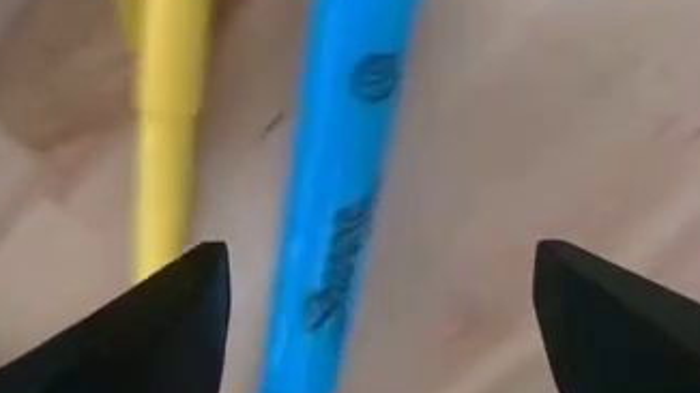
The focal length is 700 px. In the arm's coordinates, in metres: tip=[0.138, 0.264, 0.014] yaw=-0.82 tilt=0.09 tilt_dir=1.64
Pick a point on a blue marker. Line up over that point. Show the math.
Blue marker: pixel (338, 194)
Spot straight below the gripper: (387, 206)
Gap right in the picture ≈ -0.010 m
Gap up in the picture ≈ 0.009 m
Picture right, in the arm's axes = (cos(yaw), sin(yaw)) = (cos(-0.82), sin(-0.82)) = (0.682, -0.731)
Picture up, in the arm's axes = (-sin(yaw), cos(yaw)) = (0.731, 0.682)
Move = gap right × picture right + gap up × picture up = -0.010 × (0.682, -0.731) + 0.009 × (0.731, 0.682) = (0.000, 0.013) m
New position = tip + move = (0.138, 0.264) + (0.000, 0.013) = (0.138, 0.277) m
Distance to move = √(0.000² + 0.013²) = 0.013 m
Lined up before the move (within 0.02 m)? 0.013 < 0.02, so yes
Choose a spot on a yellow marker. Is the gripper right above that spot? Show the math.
Yellow marker: pixel (170, 65)
Spot straight below the gripper: (387, 206)
Gap right in the picture ≈ -0.039 m
Gap up in the picture ≈ 0.031 m
Picture right, in the arm's axes = (cos(yaw), sin(yaw)) = (cos(-0.82), sin(-0.82)) = (0.682, -0.731)
Picture up, in the arm's axes = (-sin(yaw), cos(yaw)) = (0.731, 0.682)
Move = gap right × picture right + gap up × picture up = -0.039 × (0.682, -0.731) + 0.031 × (0.731, 0.682) = (-0.004, 0.050) m
New position = tip + move = (0.138, 0.264) + (-0.004, 0.050) = (0.134, 0.314) m
Distance to move = √((-0.004)² + 0.050²) = 0.050 m
Lined up (within 0.02 m)? 0.050 ≥ 0.02, so no
